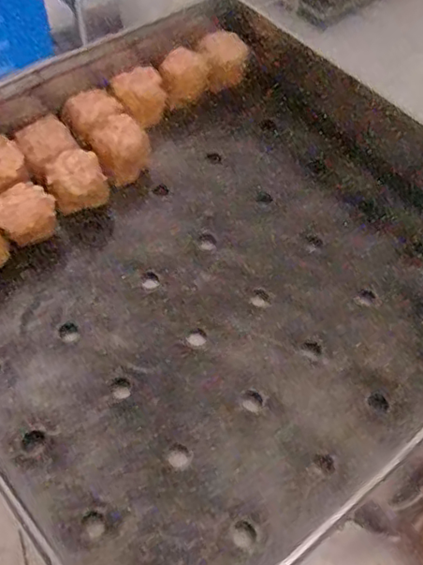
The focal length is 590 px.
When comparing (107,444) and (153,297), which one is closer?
(107,444)

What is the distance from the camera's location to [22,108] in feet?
1.60

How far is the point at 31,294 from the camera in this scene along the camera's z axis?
1.519 ft

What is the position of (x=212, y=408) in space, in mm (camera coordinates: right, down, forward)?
(1, 90, 420)

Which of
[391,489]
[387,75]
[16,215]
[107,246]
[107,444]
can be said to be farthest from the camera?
[387,75]

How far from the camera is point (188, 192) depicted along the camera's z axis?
1.741ft

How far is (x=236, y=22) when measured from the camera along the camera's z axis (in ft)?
1.85

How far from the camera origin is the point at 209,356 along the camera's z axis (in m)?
0.45

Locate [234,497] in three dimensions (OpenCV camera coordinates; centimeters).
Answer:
(1.5, 14.1, 38.6)

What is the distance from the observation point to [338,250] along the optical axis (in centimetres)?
49.8

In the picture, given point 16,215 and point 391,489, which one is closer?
point 391,489

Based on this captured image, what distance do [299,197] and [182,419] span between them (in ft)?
0.75

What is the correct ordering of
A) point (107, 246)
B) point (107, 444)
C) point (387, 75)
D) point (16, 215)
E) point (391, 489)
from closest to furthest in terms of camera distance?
point (391, 489) < point (107, 444) < point (16, 215) < point (107, 246) < point (387, 75)

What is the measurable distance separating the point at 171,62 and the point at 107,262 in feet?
0.67

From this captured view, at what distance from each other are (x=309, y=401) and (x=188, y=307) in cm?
12.1

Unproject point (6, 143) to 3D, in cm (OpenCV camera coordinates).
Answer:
(-16.1, -10.9, 46.3)

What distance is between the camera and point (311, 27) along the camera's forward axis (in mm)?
2205

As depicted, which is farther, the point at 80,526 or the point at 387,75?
the point at 387,75

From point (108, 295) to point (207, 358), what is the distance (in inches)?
3.78

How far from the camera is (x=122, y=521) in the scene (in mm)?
373

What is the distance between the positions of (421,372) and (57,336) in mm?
277

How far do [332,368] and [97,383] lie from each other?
17.3 centimetres

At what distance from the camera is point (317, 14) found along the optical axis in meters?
2.19
